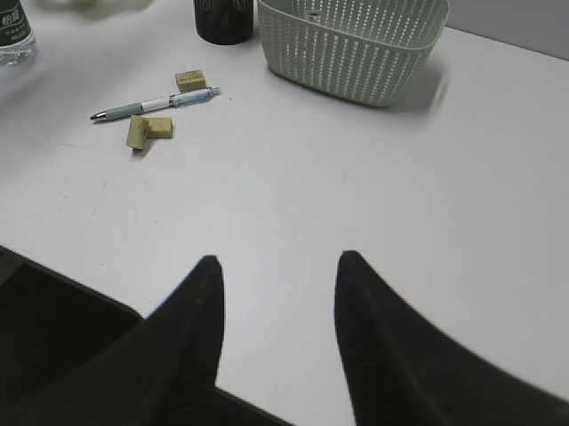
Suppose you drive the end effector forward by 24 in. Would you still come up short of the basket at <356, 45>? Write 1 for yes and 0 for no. 0
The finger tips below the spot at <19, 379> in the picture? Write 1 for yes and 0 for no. 0
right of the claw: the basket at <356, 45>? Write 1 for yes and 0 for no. 1
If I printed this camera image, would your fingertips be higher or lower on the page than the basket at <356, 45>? lower
